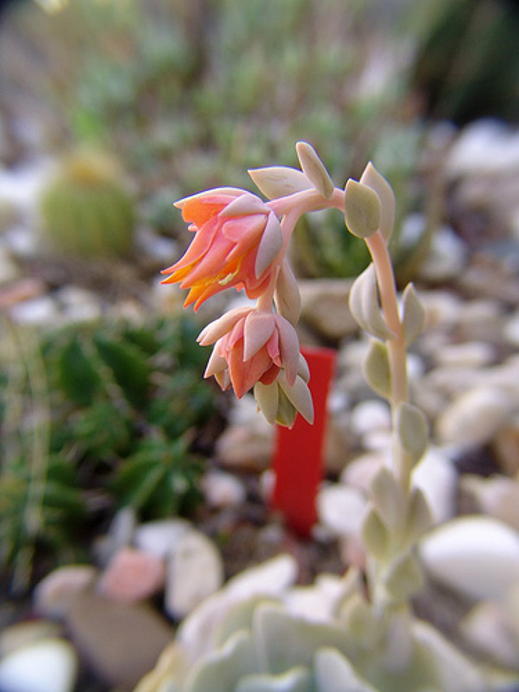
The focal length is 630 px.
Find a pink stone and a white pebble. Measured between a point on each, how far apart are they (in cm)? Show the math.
Pink stone: at (132, 576), depth ~ 20.4 cm
White pebble: at (191, 573), depth ~ 20.4 cm
Difference in the image plane ~ 1.9 cm
Depth difference = 20.4 - 20.4 = 0.0 cm
Straight-line distance = sqrt(difference in the image plane**2 + depth difference**2) = sqrt(1.9**2 + 0.0**2) = 1.9 cm
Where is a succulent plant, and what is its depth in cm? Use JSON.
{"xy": [87, 208], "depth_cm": 44.2}
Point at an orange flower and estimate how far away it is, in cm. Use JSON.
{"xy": [227, 245], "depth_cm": 10.4}
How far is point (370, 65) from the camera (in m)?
0.54
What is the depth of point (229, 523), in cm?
22.1
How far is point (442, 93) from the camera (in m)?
0.52
